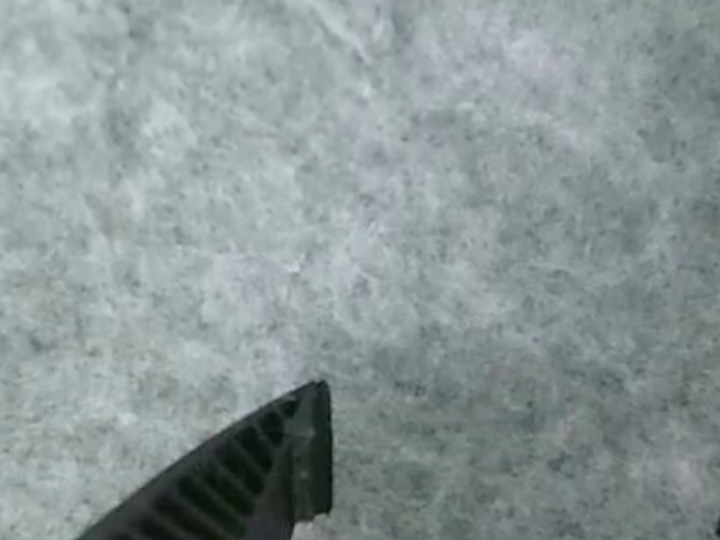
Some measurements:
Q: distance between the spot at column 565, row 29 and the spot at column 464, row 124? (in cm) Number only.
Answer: 2.4
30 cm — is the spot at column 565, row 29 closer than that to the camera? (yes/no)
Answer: Yes
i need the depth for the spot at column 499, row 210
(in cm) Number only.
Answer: 14.1
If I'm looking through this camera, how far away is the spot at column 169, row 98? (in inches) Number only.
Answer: 5.2
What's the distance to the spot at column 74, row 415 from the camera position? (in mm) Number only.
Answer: 134
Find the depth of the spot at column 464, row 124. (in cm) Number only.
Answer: 13.9
